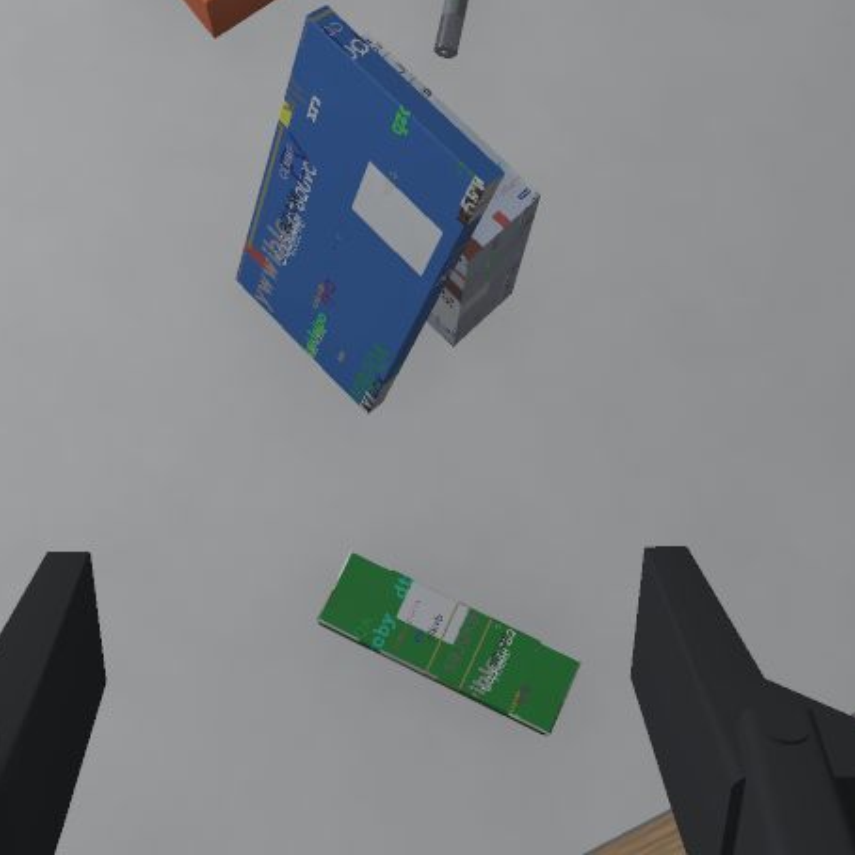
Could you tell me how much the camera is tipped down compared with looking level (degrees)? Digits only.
76
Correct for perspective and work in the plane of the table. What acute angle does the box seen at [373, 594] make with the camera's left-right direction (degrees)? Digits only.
25
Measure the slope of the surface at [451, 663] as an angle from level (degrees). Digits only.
0
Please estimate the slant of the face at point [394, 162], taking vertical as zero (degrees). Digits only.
21
